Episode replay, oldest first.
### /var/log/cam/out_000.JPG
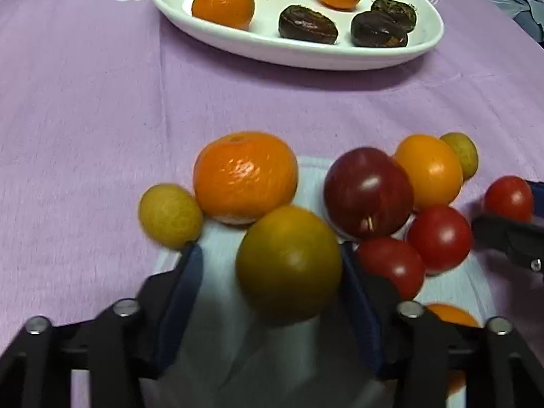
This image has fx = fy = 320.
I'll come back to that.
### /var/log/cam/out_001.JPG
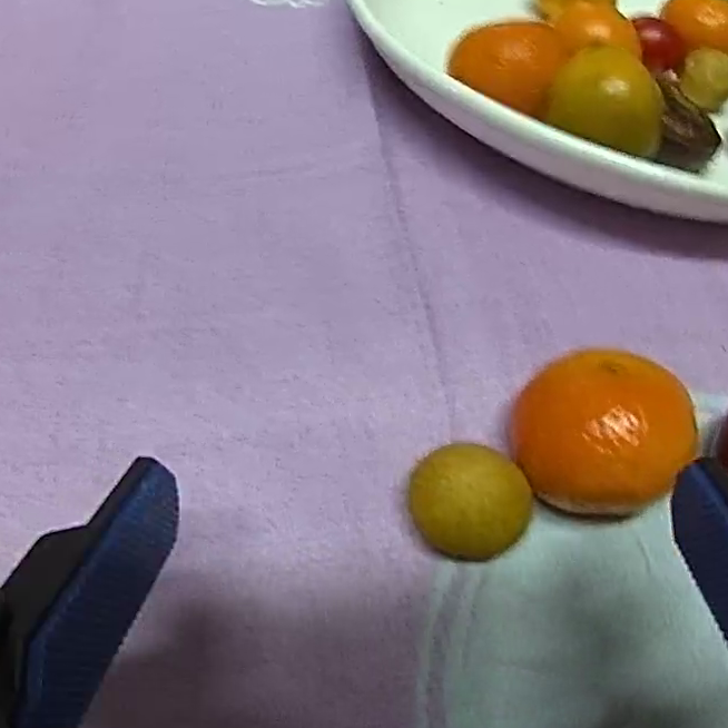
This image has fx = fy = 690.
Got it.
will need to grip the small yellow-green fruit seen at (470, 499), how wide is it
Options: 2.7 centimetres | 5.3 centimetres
2.7 centimetres
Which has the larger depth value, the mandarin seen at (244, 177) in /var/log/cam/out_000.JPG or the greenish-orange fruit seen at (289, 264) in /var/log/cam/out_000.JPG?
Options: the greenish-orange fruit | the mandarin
the mandarin
